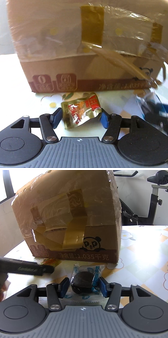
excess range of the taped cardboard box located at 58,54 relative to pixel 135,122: 0.045 meters
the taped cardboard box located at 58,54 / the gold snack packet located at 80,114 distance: 0.087 meters
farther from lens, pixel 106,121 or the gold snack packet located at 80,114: the gold snack packet located at 80,114
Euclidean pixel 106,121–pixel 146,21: 0.144 meters
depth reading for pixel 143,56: 0.136 meters
